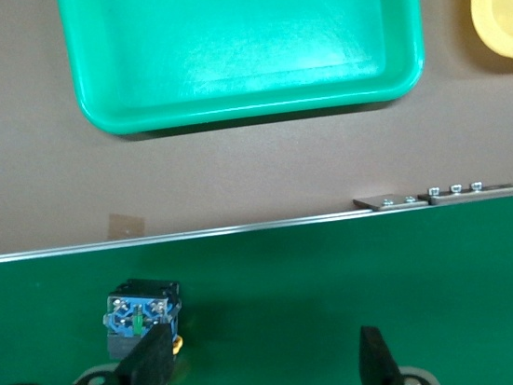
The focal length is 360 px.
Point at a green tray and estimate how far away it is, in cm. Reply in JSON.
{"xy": [173, 54], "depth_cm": 27.7}
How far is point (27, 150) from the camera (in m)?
0.28
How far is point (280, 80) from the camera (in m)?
0.28
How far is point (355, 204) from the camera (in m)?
0.30
